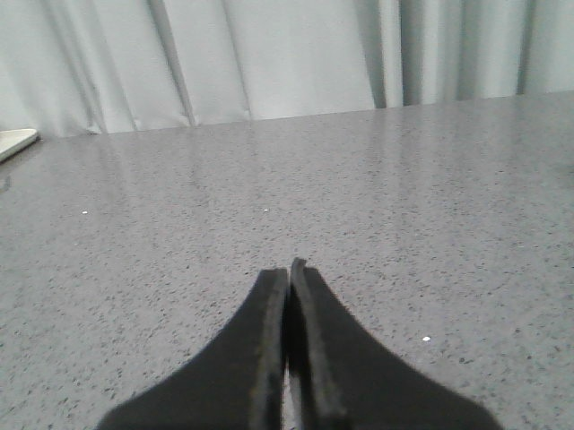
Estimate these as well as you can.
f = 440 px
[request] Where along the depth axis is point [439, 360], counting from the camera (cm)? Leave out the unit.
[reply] 23.2
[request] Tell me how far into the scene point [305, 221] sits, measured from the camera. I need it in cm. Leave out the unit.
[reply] 38.1
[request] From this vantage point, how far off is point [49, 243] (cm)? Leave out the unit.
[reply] 39.3
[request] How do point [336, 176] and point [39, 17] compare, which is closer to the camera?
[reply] point [336, 176]
